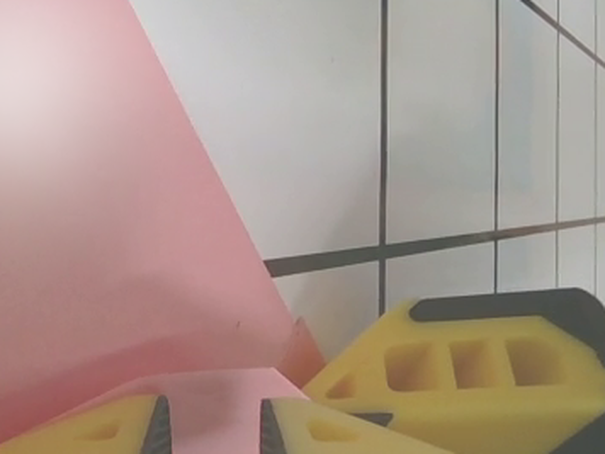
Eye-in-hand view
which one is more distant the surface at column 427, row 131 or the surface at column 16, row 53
The surface at column 427, row 131.
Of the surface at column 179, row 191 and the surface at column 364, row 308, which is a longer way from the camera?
The surface at column 364, row 308.
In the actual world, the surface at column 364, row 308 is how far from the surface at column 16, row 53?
4.6 inches.
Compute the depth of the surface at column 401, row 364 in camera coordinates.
5.8 inches.
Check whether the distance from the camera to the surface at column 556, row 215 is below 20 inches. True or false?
True.
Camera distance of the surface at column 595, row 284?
17.6 inches.
